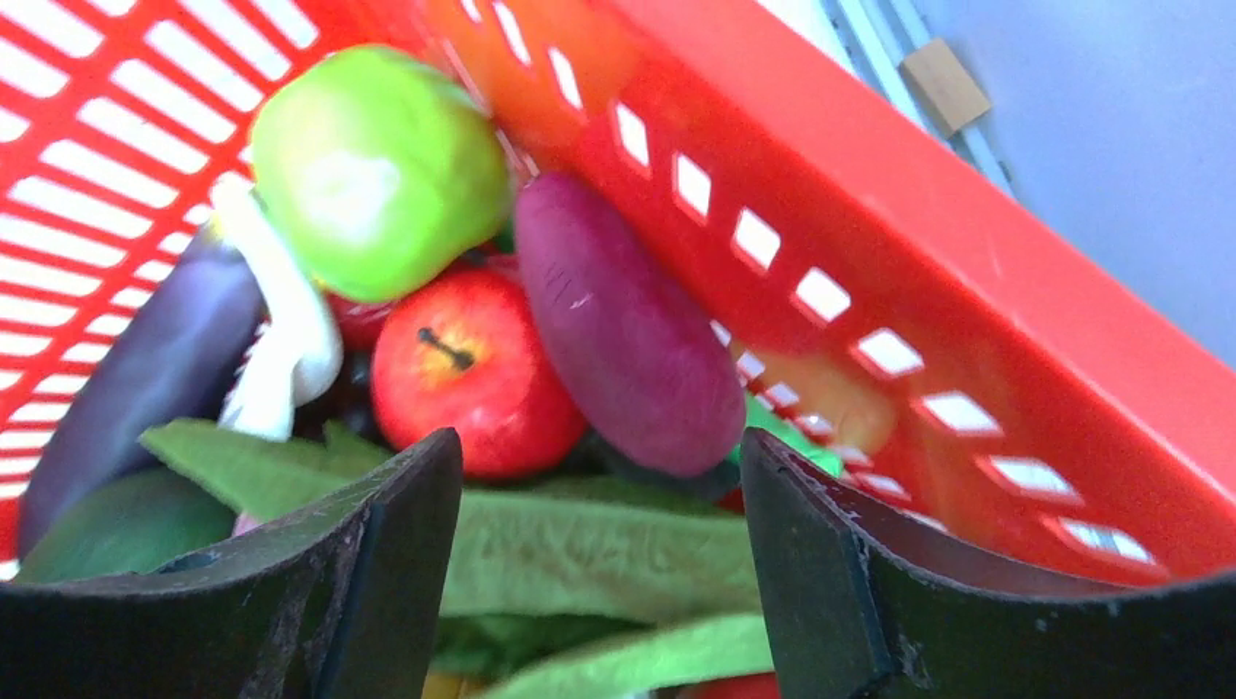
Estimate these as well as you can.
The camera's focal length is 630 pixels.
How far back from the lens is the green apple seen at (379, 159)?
Relative to the camera, the green apple seen at (379, 159) sits at a depth of 18 cm.

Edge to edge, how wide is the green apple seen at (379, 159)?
To fit around the green apple seen at (379, 159), the fingers should spread 7 cm.

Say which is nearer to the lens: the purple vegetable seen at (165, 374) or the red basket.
Of the purple vegetable seen at (165, 374) and the red basket, the camera is closer to the red basket.

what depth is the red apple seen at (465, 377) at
The red apple seen at (465, 377) appears at a camera distance of 20 cm.

